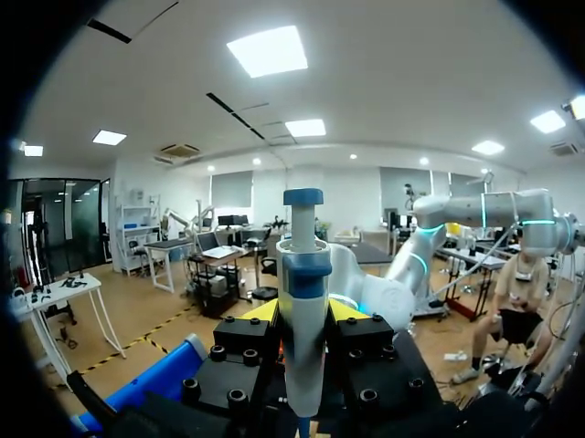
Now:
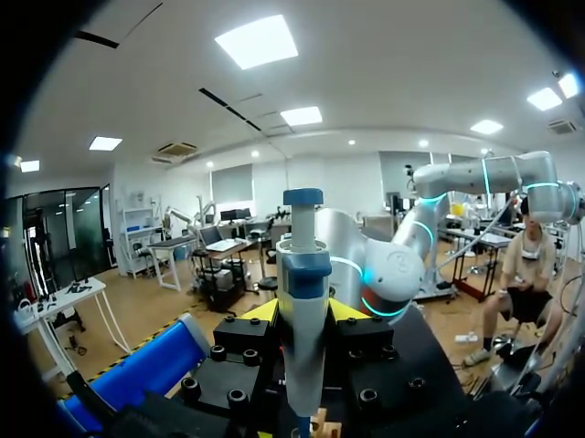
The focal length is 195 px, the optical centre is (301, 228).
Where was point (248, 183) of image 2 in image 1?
[247, 190]
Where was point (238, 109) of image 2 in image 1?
[243, 116]
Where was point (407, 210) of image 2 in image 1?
[403, 228]
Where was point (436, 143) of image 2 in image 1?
[437, 162]
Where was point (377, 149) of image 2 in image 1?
[377, 164]
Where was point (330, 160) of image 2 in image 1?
[330, 172]
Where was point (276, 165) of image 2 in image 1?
[277, 174]
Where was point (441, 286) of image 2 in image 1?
[434, 305]
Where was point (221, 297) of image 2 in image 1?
[214, 303]
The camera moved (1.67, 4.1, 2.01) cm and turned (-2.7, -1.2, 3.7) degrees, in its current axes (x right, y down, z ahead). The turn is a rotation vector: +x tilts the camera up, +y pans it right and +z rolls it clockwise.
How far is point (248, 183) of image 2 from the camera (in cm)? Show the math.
Match in image 1: (247, 190)
Lens distortion: small
Without the rotation = (247, 190) rotated by (2.7, 1.2, -3.7) degrees = (248, 184)
Disparity in y = 184 - 183 = 1 px, too small to triangulate
Depth ≈ 553.1 cm
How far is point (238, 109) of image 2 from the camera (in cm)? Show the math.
Match in image 1: (243, 116)
Lens distortion: too large to triangulate
Depth ≈ 228.7 cm
